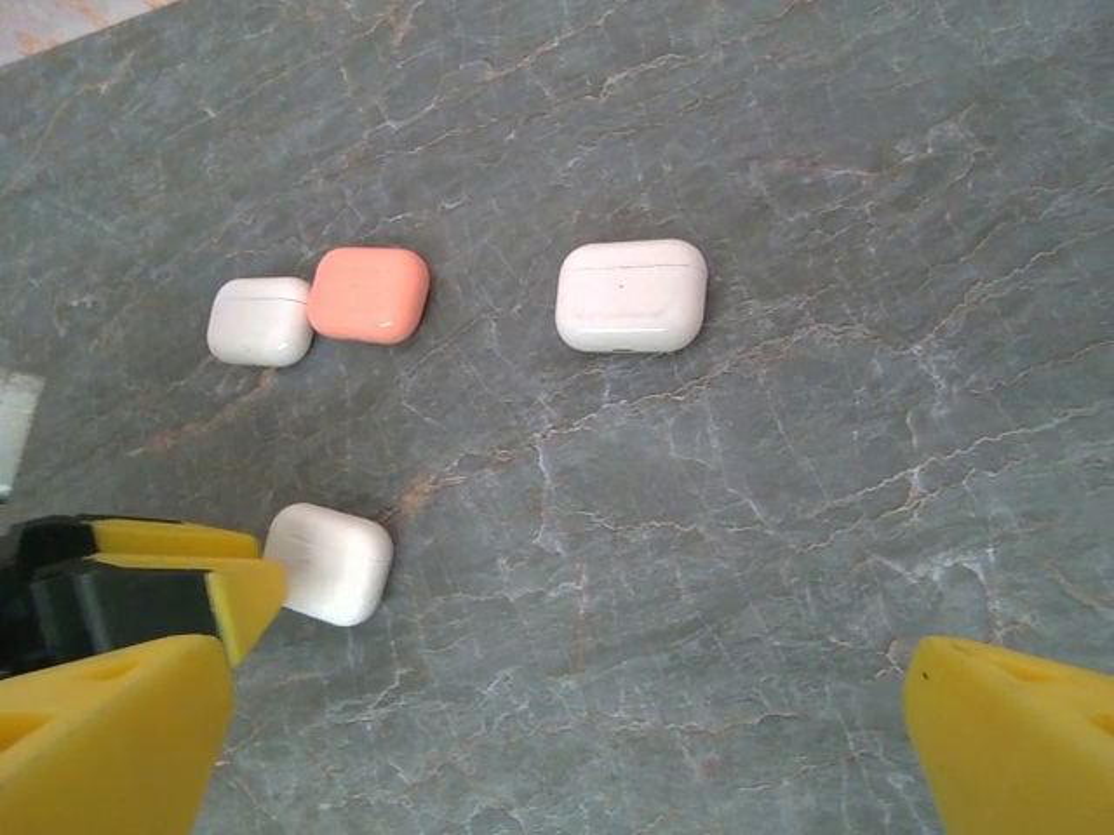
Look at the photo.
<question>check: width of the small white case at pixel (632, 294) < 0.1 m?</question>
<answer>Yes.</answer>
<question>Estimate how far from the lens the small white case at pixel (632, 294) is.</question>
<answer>261 mm.</answer>
